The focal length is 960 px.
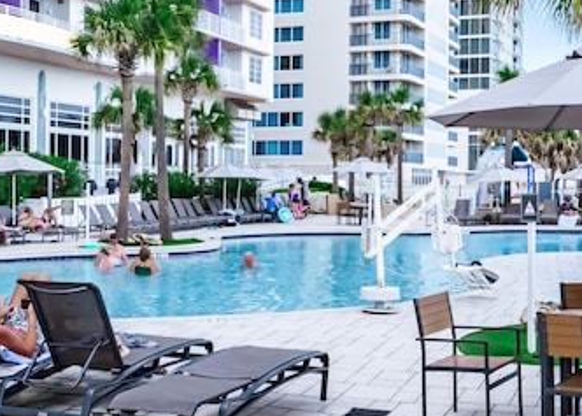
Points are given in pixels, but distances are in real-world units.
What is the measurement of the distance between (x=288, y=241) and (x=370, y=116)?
2833 centimetres

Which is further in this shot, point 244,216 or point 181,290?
point 244,216

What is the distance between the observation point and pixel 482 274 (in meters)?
15.1

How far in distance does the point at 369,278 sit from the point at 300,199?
22.5 metres

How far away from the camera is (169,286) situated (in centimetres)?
1837

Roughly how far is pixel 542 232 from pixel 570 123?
2516cm

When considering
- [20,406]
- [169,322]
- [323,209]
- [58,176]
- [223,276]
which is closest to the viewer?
[20,406]

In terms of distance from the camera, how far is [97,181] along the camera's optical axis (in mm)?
38893

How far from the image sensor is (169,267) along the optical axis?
21831 mm

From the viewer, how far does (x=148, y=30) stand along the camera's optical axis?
2505 centimetres

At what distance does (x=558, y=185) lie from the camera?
5084 centimetres

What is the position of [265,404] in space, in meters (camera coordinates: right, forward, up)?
(-0.19, 7.54, -1.51)

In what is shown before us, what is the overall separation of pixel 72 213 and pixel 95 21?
5.70m

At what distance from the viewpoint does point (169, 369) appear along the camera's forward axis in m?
8.38

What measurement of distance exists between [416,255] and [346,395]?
58.4ft

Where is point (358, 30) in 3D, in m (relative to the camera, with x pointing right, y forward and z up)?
(5.08, 71.47, 13.35)

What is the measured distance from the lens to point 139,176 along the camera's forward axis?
3767cm

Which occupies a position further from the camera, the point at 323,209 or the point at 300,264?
the point at 323,209

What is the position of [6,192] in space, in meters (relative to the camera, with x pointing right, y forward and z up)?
(-8.60, 29.44, 0.50)

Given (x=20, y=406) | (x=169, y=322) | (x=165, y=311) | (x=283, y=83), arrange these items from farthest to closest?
(x=283, y=83) > (x=165, y=311) > (x=169, y=322) > (x=20, y=406)

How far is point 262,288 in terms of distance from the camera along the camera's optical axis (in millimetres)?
18303

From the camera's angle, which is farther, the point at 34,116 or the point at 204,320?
the point at 34,116

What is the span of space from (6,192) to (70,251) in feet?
24.8
